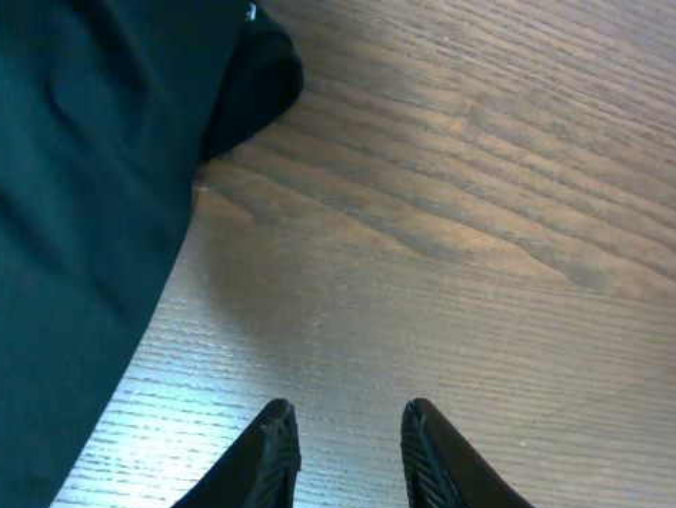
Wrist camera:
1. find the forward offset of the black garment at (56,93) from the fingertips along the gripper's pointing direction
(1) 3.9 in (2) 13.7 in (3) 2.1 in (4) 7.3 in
(1)
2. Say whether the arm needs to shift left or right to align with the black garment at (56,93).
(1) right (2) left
(2)
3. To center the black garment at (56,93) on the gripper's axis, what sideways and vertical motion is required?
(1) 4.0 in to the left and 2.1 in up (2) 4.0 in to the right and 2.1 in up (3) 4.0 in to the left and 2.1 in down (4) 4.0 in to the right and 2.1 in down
(1)
